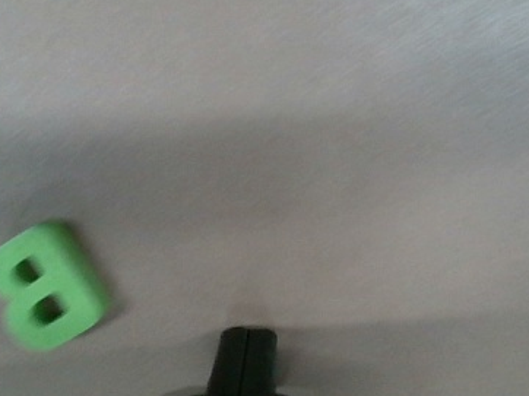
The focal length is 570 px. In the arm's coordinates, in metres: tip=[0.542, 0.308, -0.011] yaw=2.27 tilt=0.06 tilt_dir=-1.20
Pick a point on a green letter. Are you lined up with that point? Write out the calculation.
Green letter: pixel (46, 278)
Spot straight below the gripper: (248, 361)
Gap right in the picture ≈ -0.051 m
Gap up in the picture ≈ 0.029 m
Picture right, in the arm's axes = (cos(yaw), sin(yaw)) = (cos(2.27), sin(2.27)) = (-0.644, 0.765)
Picture up, in the arm's axes = (-sin(yaw), cos(yaw)) = (-0.765, -0.644)
Move = gap right × picture right + gap up × picture up = -0.051 × (-0.644, 0.765) + 0.029 × (-0.765, -0.644) = (0.011, -0.058) m
New position = tip + move = (0.542, 0.308) + (0.011, -0.058) = (0.553, 0.250) m
Length of the move = √(0.011² + (-0.058)²) = 0.059 m
Lined up (within 0.02 m)? 0.059 ≥ 0.02, so no
